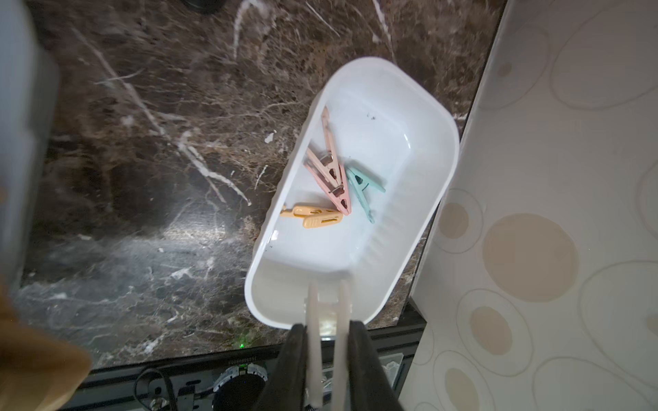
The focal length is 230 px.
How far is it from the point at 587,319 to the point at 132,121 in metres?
0.478

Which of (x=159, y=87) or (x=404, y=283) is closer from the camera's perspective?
(x=159, y=87)

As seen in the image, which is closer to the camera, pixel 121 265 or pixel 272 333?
pixel 121 265

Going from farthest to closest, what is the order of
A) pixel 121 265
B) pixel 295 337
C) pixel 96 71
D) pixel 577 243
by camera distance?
pixel 577 243
pixel 121 265
pixel 96 71
pixel 295 337

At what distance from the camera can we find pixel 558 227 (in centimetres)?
27.2

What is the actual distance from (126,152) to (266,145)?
0.377 ft

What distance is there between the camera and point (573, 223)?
260 mm

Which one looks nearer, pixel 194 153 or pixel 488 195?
pixel 194 153

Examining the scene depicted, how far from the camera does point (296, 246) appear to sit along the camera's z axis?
27.7cm

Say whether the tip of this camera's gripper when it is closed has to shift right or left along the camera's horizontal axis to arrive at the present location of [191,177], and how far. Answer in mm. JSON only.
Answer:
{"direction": "left", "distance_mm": 129}

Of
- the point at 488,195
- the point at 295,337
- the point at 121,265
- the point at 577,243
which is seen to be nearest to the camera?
the point at 295,337

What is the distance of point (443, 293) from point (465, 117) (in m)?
0.272

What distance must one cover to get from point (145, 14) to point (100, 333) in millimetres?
277

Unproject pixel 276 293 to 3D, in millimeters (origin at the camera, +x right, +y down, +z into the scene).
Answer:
(-56, 90, 248)

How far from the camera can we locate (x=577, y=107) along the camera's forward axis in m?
0.265

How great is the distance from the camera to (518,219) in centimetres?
31.0

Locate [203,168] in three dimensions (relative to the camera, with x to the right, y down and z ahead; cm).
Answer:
(-11.8, -3.2, 21.8)

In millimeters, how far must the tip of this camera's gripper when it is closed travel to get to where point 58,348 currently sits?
166

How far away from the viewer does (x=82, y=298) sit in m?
0.215

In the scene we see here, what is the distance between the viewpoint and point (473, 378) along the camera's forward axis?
345 millimetres

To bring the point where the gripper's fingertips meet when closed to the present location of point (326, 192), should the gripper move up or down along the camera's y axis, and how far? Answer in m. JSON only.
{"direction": "up", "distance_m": 0.063}

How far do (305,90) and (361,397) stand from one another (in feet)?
0.750

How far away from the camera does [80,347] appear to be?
0.747 ft

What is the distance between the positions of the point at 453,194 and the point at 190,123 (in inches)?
15.53

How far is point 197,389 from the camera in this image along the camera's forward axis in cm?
28.5

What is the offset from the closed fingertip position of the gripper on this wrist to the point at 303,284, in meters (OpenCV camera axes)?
(-0.030, 0.042, 0.186)

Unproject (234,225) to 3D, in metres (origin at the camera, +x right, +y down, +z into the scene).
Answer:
(-0.100, 0.022, 0.245)
